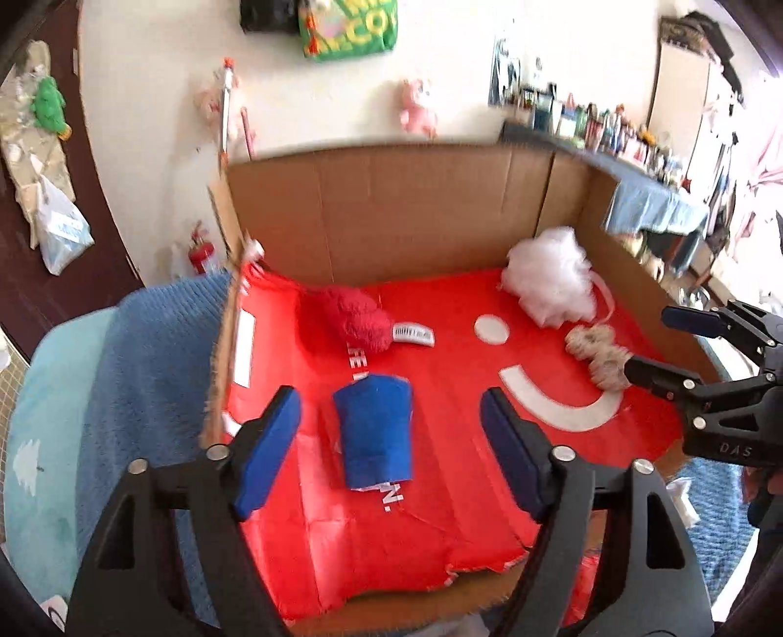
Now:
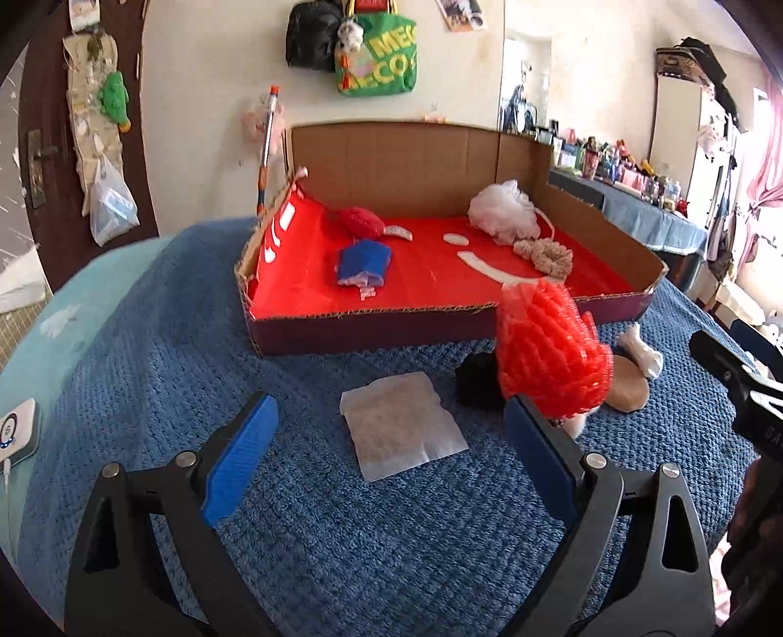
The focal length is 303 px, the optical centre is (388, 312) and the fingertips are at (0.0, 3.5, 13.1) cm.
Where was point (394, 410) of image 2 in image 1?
out of view
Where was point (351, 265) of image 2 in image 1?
[361, 446]
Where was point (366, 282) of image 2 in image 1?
[388, 484]
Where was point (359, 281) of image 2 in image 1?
[379, 486]
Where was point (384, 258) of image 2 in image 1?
[405, 414]
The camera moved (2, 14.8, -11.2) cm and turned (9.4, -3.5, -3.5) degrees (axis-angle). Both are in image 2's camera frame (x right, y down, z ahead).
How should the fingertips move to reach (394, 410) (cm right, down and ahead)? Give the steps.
Same point in image 1: out of view, so can't triangulate
Depth ≈ 16.0 cm
Right of the camera ≈ 0.3 cm
Down from the camera ≈ 5.4 cm
Offset = (right, down, depth) - fingertips = (0.3, 5.4, 16.0) - (0.0, 3.5, 13.1) = (0.3, 1.9, 2.9) cm
If I closed now, would that point be between the fingertips? no
